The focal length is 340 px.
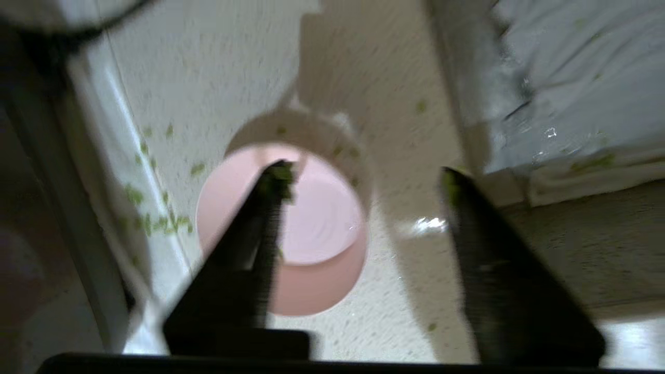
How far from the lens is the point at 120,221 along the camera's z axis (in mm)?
308

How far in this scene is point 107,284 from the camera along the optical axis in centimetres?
29.7

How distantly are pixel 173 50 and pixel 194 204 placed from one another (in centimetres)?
12.7

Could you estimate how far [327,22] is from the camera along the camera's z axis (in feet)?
0.770

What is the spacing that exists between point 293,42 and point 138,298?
28.0 centimetres

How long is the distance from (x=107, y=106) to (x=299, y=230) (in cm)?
19.5

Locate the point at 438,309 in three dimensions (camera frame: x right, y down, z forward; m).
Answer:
(0.087, 0.101, 0.275)

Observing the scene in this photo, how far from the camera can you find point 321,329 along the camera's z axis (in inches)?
11.79

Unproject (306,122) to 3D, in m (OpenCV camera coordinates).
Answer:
(-0.020, -0.049, 0.257)

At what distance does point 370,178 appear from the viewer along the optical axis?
10.18 inches

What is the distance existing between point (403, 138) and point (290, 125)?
0.086 m

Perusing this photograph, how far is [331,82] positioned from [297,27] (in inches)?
1.77

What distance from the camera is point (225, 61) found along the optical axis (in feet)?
0.837

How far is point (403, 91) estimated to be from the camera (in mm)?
238

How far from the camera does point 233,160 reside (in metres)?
0.271

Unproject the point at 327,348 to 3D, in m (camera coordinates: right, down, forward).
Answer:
(-0.005, 0.146, 0.303)

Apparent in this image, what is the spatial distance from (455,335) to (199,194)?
0.816ft

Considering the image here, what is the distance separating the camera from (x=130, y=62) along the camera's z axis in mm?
270
